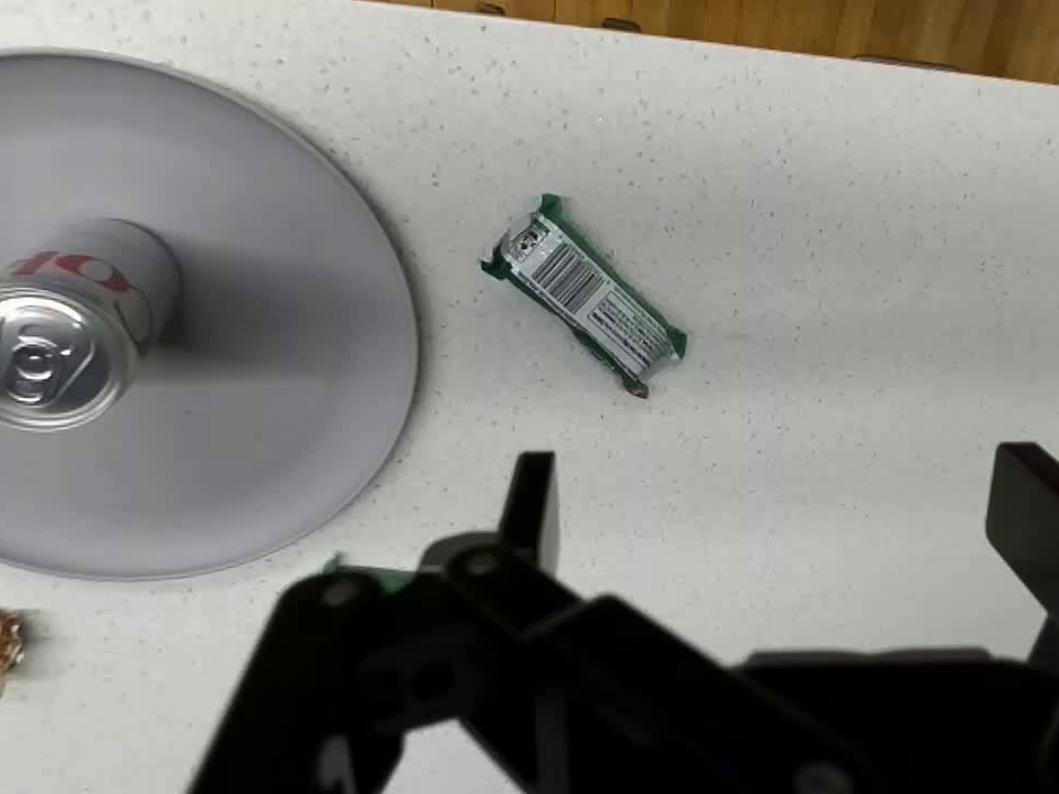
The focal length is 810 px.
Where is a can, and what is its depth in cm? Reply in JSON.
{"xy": [49, 340], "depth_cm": 28.1}
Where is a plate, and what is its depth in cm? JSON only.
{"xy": [245, 437], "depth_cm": 42.6}
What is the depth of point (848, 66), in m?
0.433
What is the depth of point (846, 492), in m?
0.572
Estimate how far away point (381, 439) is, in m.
0.437
